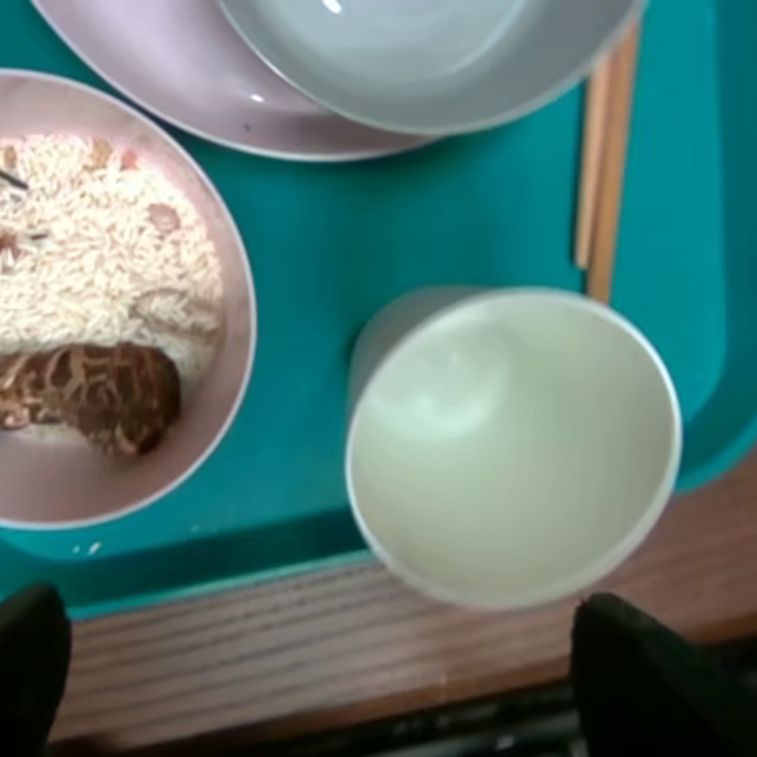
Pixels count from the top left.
> Could you estimate how far the white cup at x=512, y=442 is from the fingertips of the gripper in mm?
120 millimeters
